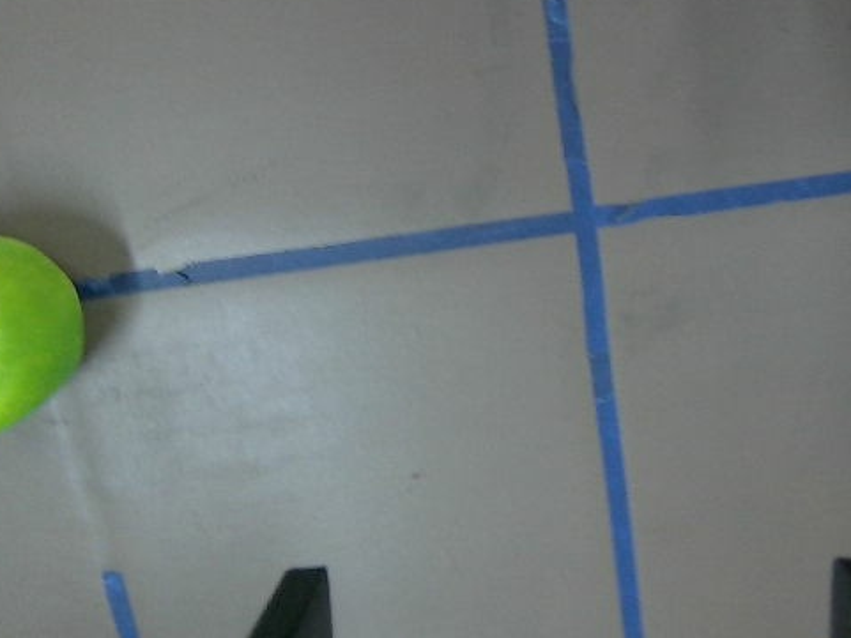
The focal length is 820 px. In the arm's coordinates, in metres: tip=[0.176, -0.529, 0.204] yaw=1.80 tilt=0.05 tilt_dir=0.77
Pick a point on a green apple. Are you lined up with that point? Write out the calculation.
Green apple: at (13, 311)
Where the gripper would land: (530, 340)
Gap right in the image: about -0.202 m
Gap up in the image: about 0.028 m
Image right, in the arm's axes = (cos(yaw), sin(yaw)) = (cos(1.80), sin(1.80)) = (-0.227, 0.974)
Image up, in the arm's axes = (-sin(yaw), cos(yaw)) = (-0.974, -0.227)
Move = gap right * image right + gap up * image up = -0.202 * (-0.227, 0.974) + 0.028 * (-0.974, -0.227) = (0.019, -0.203) m
New position = tip + move = (0.176, -0.529) + (0.019, -0.203) = (0.195, -0.732) m
Length of the move = sqrt(0.019^2 + (-0.203)^2) = 0.204 m
Lined up (within 0.02 m)? 0.204 >= 0.02, so no
